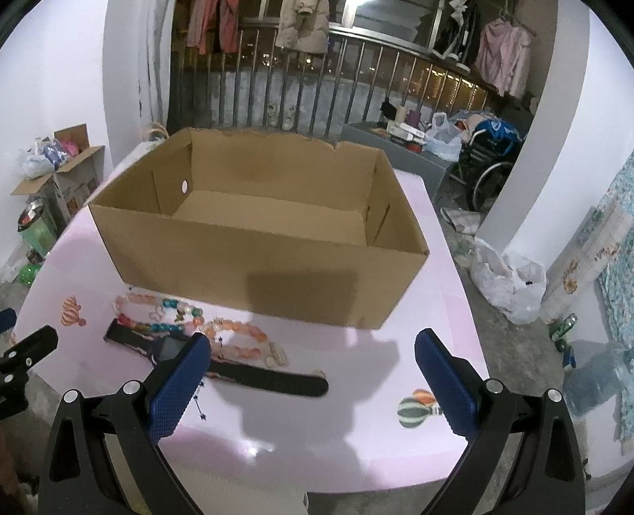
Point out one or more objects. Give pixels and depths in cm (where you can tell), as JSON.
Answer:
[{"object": "white plastic bag", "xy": [507, 281], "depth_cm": 92.1}, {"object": "open empty cardboard box", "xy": [264, 248], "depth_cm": 17.4}, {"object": "dark smartwatch", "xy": [272, 381], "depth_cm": 19.7}, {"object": "pink balloon-print table", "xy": [355, 425], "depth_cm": 18.0}, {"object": "water jug", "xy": [598, 375]}]

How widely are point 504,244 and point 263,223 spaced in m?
1.24

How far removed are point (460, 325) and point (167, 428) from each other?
0.31 metres

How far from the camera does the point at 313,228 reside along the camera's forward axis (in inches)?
13.85

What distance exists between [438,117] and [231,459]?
4.522ft

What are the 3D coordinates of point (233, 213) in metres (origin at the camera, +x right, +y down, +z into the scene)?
(-0.119, -0.064, 0.348)

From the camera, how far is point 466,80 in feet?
5.00

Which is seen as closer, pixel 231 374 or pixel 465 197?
pixel 231 374

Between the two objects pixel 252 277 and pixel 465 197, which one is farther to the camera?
pixel 465 197

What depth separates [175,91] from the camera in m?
1.70

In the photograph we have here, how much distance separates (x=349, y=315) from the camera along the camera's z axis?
9.06 inches

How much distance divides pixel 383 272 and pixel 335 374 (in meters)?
0.10

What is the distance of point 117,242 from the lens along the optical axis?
183 mm

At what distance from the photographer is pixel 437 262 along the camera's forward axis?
352 millimetres

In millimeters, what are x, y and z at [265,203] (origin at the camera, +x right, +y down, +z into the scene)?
(-78, -83, 378)

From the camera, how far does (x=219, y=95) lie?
1872 millimetres

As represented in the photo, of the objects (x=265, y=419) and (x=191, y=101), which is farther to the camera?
(x=191, y=101)

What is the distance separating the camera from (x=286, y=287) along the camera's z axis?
206mm
